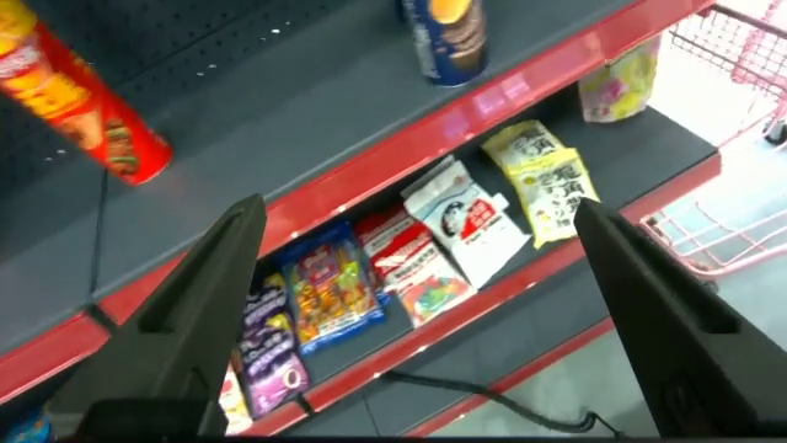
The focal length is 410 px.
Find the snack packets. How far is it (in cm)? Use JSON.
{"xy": [429, 251], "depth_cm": 74.1}
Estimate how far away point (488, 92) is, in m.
0.387
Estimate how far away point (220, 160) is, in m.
0.452
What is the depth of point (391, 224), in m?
0.832
